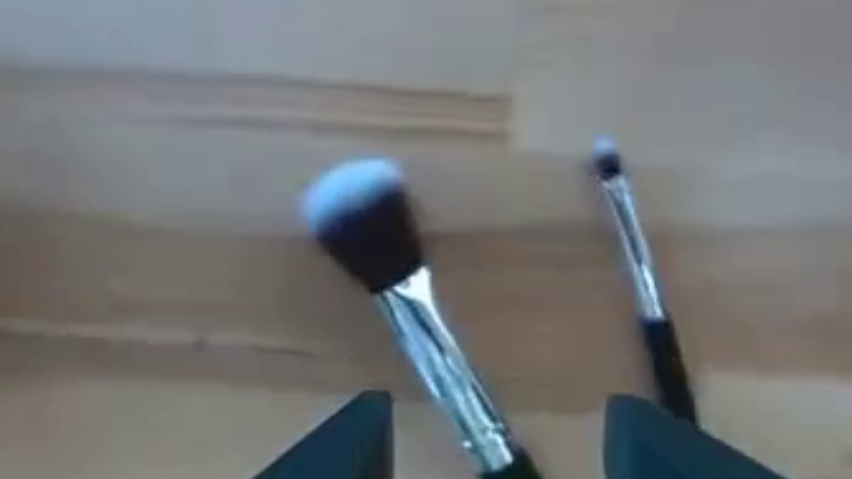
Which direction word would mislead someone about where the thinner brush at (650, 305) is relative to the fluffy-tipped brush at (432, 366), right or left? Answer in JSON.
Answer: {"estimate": "left"}
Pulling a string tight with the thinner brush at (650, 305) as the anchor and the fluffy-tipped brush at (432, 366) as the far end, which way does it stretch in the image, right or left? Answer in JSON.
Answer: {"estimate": "left"}
